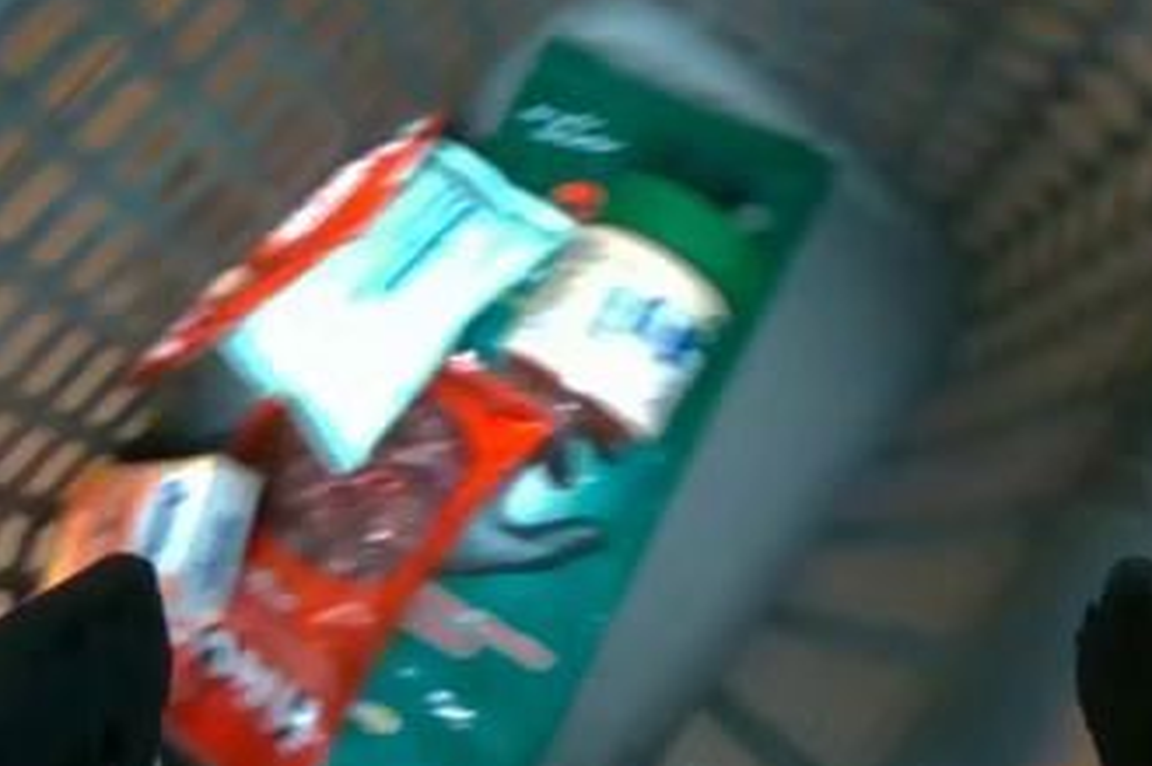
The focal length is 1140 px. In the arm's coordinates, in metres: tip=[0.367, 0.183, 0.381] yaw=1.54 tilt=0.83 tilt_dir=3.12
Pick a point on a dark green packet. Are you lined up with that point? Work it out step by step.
Dark green packet: at (474, 687)
Going straight down, the gripper lands at: (613, 658)
Gap right in the picture ≈ -0.051 m
Gap up in the picture ≈ -0.011 m
Picture right, in the arm's axes = (cos(yaw), sin(yaw)) = (cos(1.54), sin(1.54)) = (0.031, 1.000)
Picture up, in the arm's axes = (-sin(yaw), cos(yaw)) = (-1.000, 0.031)
Move = gap right × picture right + gap up × picture up = -0.051 × (0.031, 1.000) + (-0.011) × (-1.000, 0.031) = (0.009, -0.051) m
New position = tip + move = (0.367, 0.183) + (0.009, -0.051) = (0.376, 0.132) m
Distance to move = √(0.009² + (-0.051)²) = 0.052 m
Lined up (within 0.02 m)? 0.052 ≥ 0.02, so no
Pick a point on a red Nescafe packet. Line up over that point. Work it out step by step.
Red Nescafe packet: at (355, 529)
Going straight down, the gripper lands at: (613, 658)
Gap right in the picture ≈ -0.094 m
Gap up in the picture ≈ 0.042 m
Picture right, in the arm's axes = (cos(yaw), sin(yaw)) = (cos(1.54), sin(1.54)) = (0.031, 1.000)
Picture up, in the arm's axes = (-sin(yaw), cos(yaw)) = (-1.000, 0.031)
Move = gap right × picture right + gap up × picture up = -0.094 × (0.031, 1.000) + 0.042 × (-1.000, 0.031) = (-0.045, -0.093) m
New position = tip + move = (0.367, 0.183) + (-0.045, -0.093) = (0.322, 0.090) m
Distance to move = √((-0.045)² + (-0.093)²) = 0.103 m
Lined up to begin with (within 0.02 m)? 0.103 ≥ 0.02, so no
